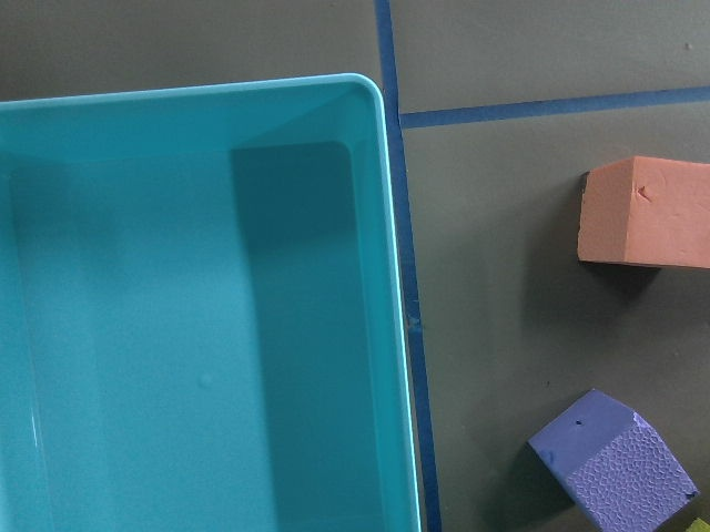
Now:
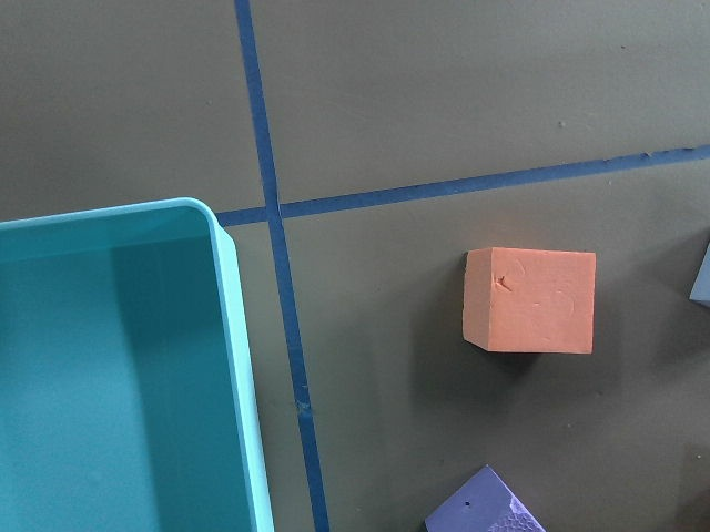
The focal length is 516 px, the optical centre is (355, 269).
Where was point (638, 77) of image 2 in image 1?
out of view
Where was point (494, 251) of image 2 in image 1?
[636, 160]
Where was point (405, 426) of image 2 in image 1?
[514, 346]
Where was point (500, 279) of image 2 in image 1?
[641, 189]
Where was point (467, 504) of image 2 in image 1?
[579, 423]
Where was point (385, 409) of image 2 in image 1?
[495, 328]
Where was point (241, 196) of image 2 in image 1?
hidden
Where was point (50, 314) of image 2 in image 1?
[165, 214]
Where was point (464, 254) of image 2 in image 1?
[583, 174]
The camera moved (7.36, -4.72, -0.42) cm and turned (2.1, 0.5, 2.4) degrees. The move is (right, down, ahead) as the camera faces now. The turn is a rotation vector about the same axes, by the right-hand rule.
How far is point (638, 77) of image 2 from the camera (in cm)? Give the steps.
Match in image 1: out of view, so can't triangulate
Estimated depth ≈ 36.5 cm
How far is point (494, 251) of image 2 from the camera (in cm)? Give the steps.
Match in image 1: (636, 160)
Lens distortion: small
Corrected for the turn = (636, 160) rotated by (-2.1, -0.5, -2.4) degrees = (624, 169)
Shift in x = 624 - 494 = 130 px
Pixels from centre = 624 - 355 = 269 px
Depth = (focal length × move right - pixels from centre × move ahead) / shift = (516 × 7.36 - 269 × (-0.42)) / 130 = (3797.76 - (-112.98)) / 130 = 3910.74 / 130 = 30.1 cm
